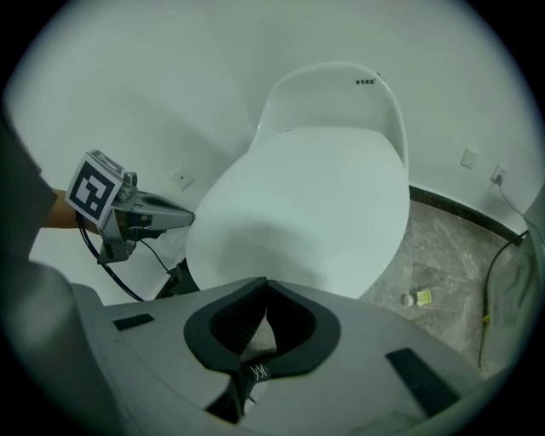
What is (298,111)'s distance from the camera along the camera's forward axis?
0.302 m

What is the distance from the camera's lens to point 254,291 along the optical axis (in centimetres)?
9.1

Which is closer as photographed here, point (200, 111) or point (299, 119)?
point (299, 119)

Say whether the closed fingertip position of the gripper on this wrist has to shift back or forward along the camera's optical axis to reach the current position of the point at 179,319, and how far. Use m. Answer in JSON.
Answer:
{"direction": "back", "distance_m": 0.062}

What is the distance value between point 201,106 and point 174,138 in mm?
222

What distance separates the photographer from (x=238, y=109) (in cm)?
62.9

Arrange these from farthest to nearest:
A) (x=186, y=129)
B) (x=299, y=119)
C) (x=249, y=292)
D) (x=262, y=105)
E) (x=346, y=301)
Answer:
(x=262, y=105) → (x=186, y=129) → (x=299, y=119) → (x=249, y=292) → (x=346, y=301)

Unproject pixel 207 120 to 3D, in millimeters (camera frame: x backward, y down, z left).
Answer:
(-533, -502, 332)

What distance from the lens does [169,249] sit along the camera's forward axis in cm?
55.9

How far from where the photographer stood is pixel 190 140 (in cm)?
51.2

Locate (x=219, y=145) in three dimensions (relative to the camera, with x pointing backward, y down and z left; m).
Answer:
(-0.631, -0.400, 0.290)

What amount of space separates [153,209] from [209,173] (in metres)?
0.577

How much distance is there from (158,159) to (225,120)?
0.413 metres

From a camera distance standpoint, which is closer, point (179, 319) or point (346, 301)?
point (179, 319)

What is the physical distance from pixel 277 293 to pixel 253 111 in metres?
0.928

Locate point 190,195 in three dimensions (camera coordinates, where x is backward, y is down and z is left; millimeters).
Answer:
(-596, -113, 419)

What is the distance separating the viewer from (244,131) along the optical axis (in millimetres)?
717

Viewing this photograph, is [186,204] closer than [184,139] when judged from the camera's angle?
No

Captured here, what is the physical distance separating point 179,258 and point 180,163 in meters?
0.499

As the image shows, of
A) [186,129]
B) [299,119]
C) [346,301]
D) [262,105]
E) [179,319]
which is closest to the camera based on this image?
[179,319]

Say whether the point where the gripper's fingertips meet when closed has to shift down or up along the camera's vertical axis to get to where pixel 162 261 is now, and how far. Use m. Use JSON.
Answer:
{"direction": "down", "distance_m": 0.184}

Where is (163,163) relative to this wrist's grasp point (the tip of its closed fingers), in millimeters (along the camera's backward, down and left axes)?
(-349, -294, 479)

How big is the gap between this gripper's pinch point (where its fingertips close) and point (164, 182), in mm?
651

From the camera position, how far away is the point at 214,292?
0.079 m

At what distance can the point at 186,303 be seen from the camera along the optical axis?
6.0 cm

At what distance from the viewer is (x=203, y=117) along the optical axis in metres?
0.515

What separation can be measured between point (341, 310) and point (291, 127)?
1.393 ft
